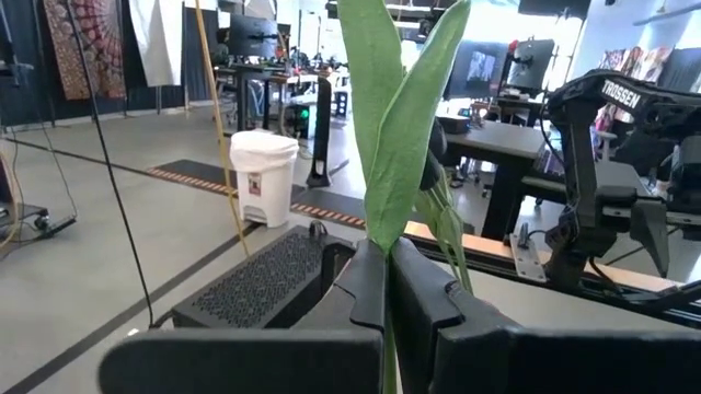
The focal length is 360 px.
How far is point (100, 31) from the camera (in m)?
4.181
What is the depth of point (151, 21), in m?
4.667
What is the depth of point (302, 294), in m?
1.026
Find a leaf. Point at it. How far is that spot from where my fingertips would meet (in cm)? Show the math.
Where the fingertips would meet: at (386, 262), depth: about 11.0 cm
Leaf: at (392, 181), depth: about 10.1 cm
Ahead = object depth - fingertip depth = 10.1 - 11.0 = -0.9 cm
Right of the fingertips: about 0.1 cm
Down from the fingertips: about -2.5 cm
Total distance = sqrt(ahead^2 + right^2 + down^2) = sqrt((-0.9)^2 + 0.1^2 + (-2.5)^2) = 2.7 cm
